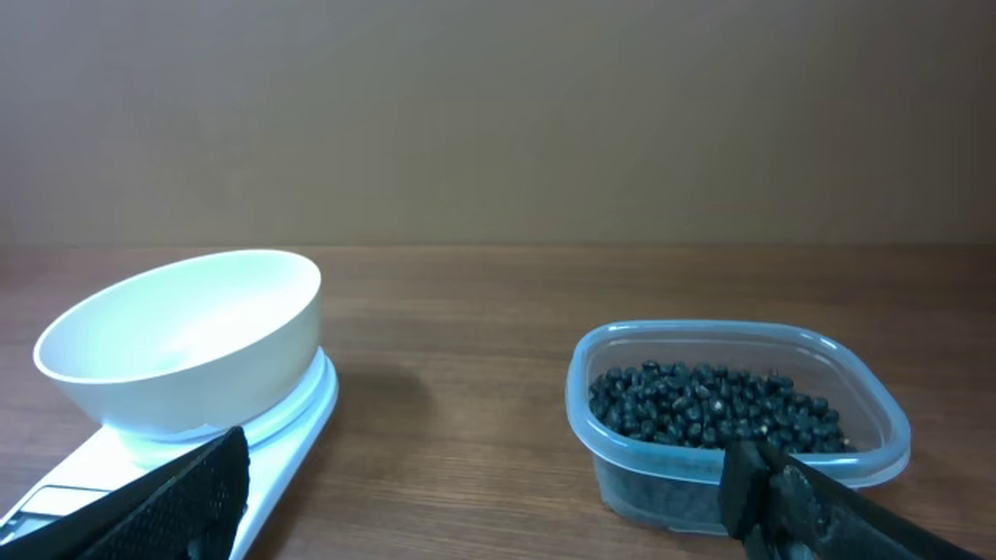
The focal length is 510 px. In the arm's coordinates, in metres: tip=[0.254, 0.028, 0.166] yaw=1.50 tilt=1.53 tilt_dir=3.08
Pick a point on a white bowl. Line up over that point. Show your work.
White bowl: pixel (178, 352)
Where the gripper would land: below the image
Error right in the image ≈ -0.252 m
Error up in the image ≈ 0.245 m
Image right, in the arm's axes = (cos(yaw), sin(yaw)) = (cos(1.50), sin(1.50)) = (0.071, 0.997)
Image up, in the arm's axes = (-sin(yaw), cos(yaw)) = (-0.997, 0.071)
Move = error right × image right + error up × image up = -0.252 × (0.071, 0.997) + 0.245 × (-0.997, 0.071) = (-0.262, -0.234) m
Goal = tip + move = (0.254, 0.028) + (-0.262, -0.234) = (-0.008, -0.206) m
Distance to move = √((-0.262)² + (-0.234)²) = 0.351 m
Lined up to begin with (within 0.02 m)? 0.351 ≥ 0.02, so no
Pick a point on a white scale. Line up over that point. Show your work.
White scale: pixel (115, 458)
Where the gripper would land: below the image
Error right in the image ≈ -0.253 m
Error up in the image ≈ 0.162 m
Image right, in the arm's axes = (cos(yaw), sin(yaw)) = (cos(1.50), sin(1.50)) = (0.071, 0.997)
Image up, in the arm's axes = (-sin(yaw), cos(yaw)) = (-0.997, 0.071)
Move = error right × image right + error up × image up = -0.253 × (0.071, 0.997) + 0.162 × (-0.997, 0.071) = (-0.179, -0.241) m
Goal = tip + move = (0.254, 0.028) + (-0.179, -0.241) = (0.075, -0.213) m
Distance to move = √((-0.179)² + (-0.241)²) = 0.300 m
Lined up to begin with (within 0.02 m)? 0.300 ≥ 0.02, so no
